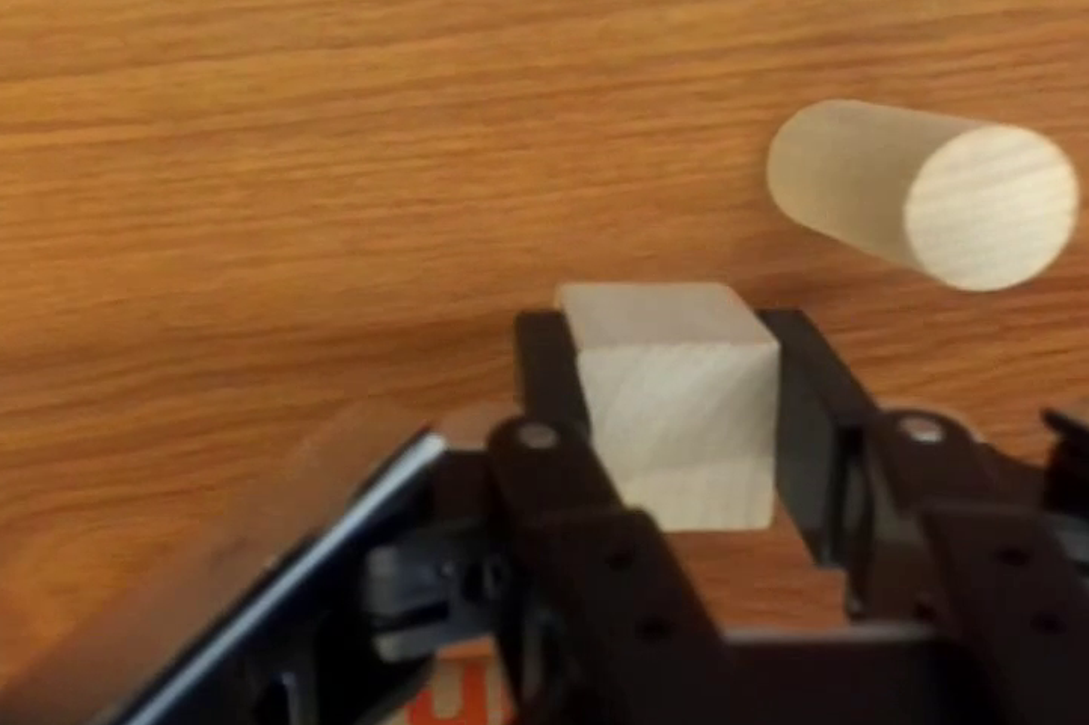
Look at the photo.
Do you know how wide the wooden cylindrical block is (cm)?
3.0 centimeters
